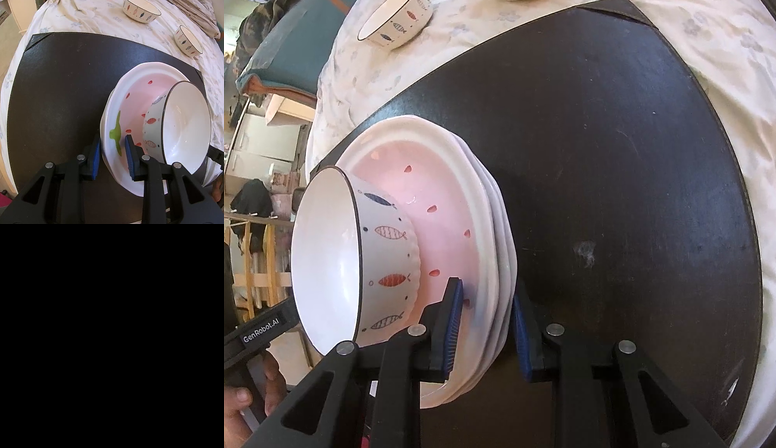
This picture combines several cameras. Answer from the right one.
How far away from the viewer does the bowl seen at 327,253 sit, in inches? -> About 5.6 inches
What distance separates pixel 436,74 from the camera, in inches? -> About 7.5 inches
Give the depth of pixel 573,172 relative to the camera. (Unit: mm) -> About 128 millimetres
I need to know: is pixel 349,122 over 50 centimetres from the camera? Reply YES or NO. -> NO
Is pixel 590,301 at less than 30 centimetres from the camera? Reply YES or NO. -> YES
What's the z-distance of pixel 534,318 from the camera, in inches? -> About 3.4 inches
